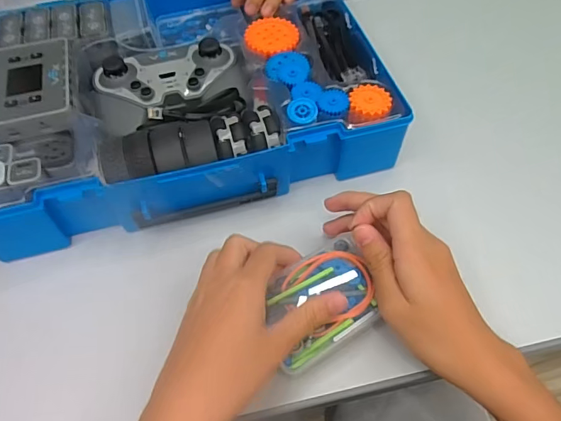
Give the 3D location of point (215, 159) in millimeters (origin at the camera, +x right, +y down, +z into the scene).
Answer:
(-52, -41, 353)

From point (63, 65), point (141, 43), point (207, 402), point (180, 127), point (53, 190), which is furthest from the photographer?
point (141, 43)

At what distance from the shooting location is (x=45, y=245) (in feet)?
1.18

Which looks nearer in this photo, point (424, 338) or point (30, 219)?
point (424, 338)

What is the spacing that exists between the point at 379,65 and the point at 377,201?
0.15 meters

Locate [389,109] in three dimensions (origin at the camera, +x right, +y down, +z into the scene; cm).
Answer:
(9.0, -8.3, 36.4)

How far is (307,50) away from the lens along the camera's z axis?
0.41 metres

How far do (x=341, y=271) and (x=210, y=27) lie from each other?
0.32 m

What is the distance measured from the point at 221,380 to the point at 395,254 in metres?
0.14

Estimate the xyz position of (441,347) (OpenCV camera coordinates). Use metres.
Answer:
(0.100, 0.085, 0.278)

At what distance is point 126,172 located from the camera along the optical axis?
13.30 inches

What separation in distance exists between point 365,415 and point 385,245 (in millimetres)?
243

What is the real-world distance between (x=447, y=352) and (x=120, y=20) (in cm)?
42.0

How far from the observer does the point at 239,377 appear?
242 millimetres

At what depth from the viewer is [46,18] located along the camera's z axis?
1.442ft

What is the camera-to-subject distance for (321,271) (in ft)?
1.07

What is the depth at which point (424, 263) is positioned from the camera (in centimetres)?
28.1

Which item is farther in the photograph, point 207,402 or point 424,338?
point 424,338

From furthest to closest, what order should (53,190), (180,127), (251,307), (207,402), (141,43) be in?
(141,43)
(180,127)
(53,190)
(251,307)
(207,402)

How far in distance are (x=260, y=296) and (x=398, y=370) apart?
127 mm

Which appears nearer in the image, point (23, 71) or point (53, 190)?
point (53, 190)

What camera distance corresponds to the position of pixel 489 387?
0.28 metres

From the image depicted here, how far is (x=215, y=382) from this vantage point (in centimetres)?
23.5
